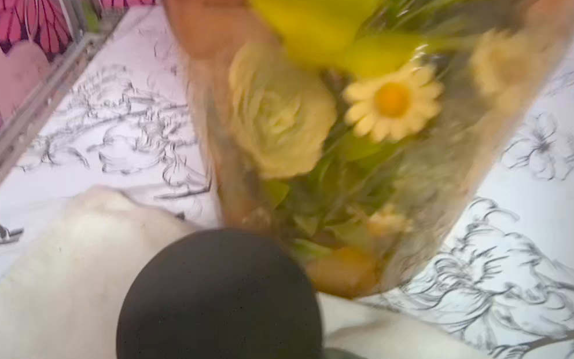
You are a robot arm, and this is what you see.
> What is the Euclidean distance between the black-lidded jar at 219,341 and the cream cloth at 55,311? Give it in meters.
approximately 0.122 meters
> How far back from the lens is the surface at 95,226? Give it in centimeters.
approximately 22.4 centimeters
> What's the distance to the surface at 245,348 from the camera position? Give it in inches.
approximately 4.9 inches
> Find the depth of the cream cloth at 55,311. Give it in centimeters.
approximately 19.3 centimeters
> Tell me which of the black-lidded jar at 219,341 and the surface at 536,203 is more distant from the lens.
the surface at 536,203
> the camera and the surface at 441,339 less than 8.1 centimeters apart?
no
